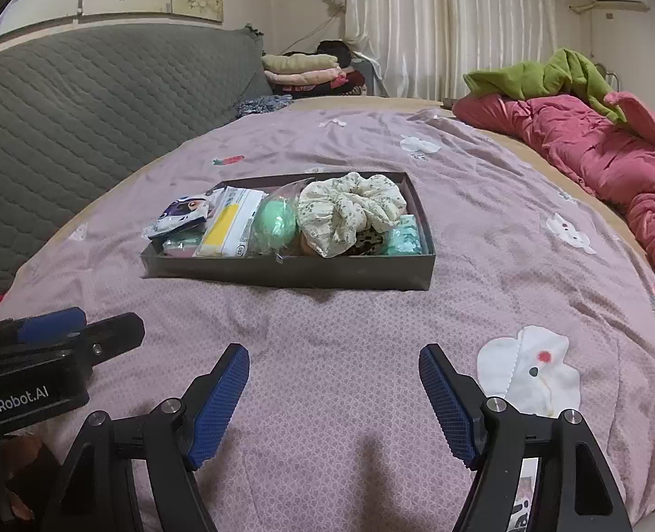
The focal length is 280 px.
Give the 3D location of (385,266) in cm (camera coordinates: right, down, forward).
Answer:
(4.7, 0.1, 23.1)

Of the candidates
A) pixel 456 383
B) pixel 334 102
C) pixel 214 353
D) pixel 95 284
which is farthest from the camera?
pixel 334 102

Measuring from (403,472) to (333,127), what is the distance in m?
0.765

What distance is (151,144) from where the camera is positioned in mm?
747

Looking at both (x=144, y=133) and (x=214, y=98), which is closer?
(x=144, y=133)

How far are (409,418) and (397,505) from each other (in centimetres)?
5.8

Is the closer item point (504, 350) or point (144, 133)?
point (504, 350)

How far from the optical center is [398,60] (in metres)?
2.145

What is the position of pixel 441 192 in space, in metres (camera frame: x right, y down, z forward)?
(0.170, -0.111, 0.393)

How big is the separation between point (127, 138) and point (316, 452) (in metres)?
0.937

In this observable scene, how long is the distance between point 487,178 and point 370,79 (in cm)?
244.4

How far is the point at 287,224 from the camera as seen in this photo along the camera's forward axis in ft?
0.746

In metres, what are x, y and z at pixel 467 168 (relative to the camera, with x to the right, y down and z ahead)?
(0.267, -0.189, 0.475)

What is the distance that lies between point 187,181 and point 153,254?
0.286 meters

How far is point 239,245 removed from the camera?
258mm

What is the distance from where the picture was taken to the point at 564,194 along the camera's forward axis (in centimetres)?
40.3

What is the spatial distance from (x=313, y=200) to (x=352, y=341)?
124 millimetres

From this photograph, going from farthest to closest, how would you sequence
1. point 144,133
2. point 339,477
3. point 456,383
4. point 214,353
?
point 144,133
point 214,353
point 339,477
point 456,383

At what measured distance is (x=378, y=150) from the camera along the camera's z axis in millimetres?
559

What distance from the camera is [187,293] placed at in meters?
0.251

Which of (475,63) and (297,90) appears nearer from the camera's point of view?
(297,90)

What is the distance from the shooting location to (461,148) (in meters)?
0.565

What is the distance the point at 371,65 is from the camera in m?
2.179
